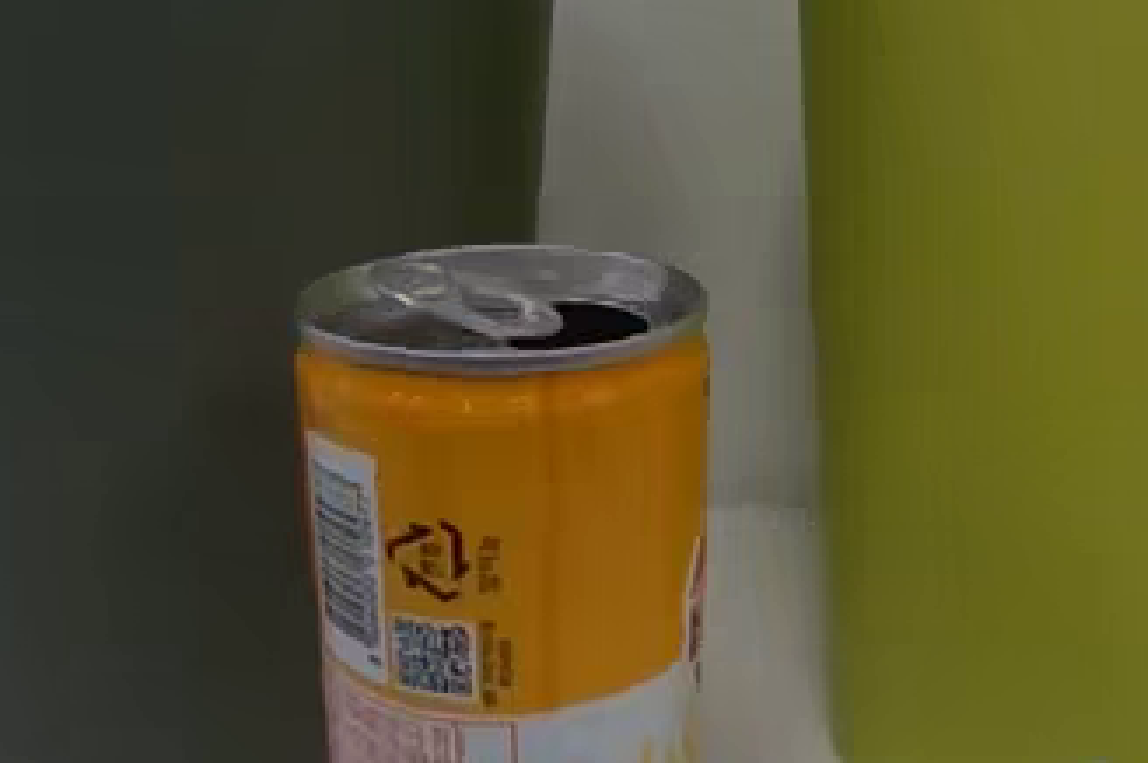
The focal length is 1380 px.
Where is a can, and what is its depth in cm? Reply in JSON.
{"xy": [512, 719], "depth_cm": 16.8}
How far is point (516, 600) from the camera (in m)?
0.162
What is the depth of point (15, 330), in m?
0.226
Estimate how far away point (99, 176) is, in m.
0.215
